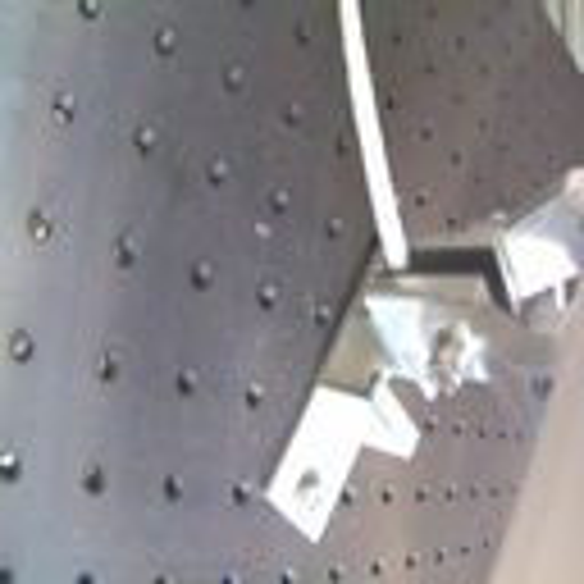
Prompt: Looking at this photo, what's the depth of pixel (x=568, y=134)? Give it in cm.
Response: 32.1 cm.

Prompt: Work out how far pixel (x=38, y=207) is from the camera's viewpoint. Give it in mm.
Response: 115 mm.

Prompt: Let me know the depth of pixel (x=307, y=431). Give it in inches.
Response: 6.5 in.

